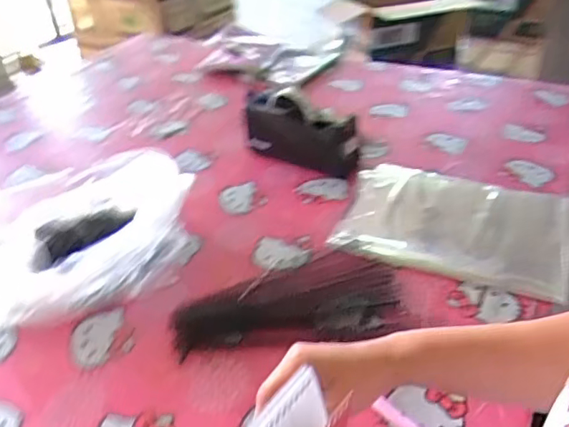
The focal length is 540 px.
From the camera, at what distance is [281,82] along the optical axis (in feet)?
4.095

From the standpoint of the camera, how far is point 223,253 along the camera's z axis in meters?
0.776

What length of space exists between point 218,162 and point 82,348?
41.0 cm

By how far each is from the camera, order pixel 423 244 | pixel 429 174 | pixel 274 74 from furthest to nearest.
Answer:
pixel 274 74 > pixel 429 174 > pixel 423 244

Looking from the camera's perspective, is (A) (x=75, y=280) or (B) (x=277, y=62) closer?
(A) (x=75, y=280)

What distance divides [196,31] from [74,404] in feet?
7.932

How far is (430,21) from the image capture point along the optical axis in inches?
85.29

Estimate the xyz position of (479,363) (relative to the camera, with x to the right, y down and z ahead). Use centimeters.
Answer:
(15.4, 11.9, 42.5)

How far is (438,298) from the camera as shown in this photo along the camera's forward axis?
66.0 centimetres

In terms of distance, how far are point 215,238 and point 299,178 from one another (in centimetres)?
18.5

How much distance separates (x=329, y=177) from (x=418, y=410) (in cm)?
43.7

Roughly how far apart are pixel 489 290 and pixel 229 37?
2.828 feet

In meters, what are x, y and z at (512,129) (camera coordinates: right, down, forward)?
(0.415, -0.153, 0.978)

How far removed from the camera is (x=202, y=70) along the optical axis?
4.184ft

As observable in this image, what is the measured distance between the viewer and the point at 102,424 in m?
0.546

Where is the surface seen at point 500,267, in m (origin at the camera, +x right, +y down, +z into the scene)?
(0.286, 0.072, 0.713)

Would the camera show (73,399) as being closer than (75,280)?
Yes

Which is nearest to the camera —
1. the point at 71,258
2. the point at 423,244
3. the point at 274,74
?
the point at 71,258

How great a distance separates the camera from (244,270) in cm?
74.1

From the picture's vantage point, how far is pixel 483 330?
1.447 feet

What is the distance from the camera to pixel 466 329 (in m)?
0.443

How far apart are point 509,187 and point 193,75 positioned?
0.771 meters

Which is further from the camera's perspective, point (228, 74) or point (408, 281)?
point (228, 74)
